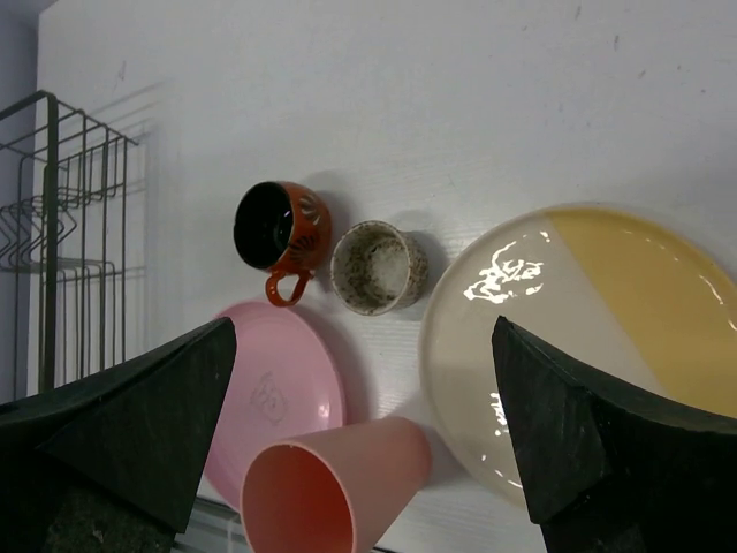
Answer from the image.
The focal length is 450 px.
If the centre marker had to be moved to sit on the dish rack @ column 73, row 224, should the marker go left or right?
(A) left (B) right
A
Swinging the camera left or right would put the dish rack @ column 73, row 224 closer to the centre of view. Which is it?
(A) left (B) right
A
